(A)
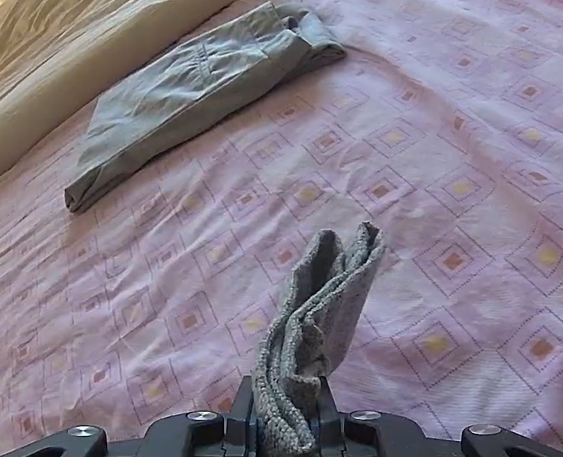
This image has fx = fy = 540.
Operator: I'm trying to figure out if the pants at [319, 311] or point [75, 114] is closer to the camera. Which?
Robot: pants at [319, 311]
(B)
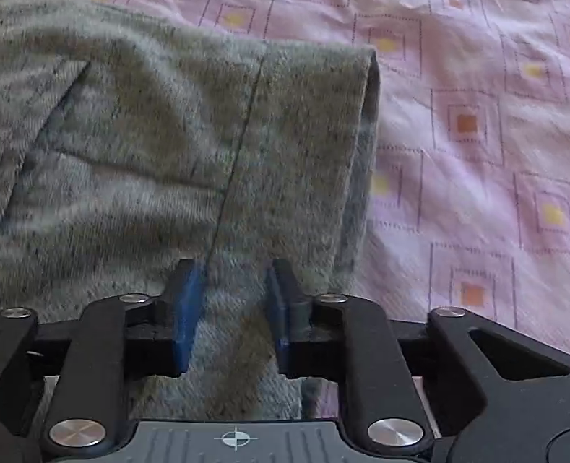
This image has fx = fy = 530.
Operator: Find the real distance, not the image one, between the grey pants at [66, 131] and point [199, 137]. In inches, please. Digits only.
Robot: 1.8
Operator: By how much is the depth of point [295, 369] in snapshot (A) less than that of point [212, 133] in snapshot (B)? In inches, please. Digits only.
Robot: 1.6
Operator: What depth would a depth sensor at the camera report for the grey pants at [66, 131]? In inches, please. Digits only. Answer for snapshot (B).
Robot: 6.7
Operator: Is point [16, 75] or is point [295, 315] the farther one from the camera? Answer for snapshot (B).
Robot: point [16, 75]
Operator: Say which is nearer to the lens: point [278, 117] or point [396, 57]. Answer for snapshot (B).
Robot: point [278, 117]
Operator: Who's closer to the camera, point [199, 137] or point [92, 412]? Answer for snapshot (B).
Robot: point [92, 412]
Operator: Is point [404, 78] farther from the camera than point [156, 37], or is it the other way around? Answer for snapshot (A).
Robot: point [156, 37]
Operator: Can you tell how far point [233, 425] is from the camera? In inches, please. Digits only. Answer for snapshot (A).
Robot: 3.9
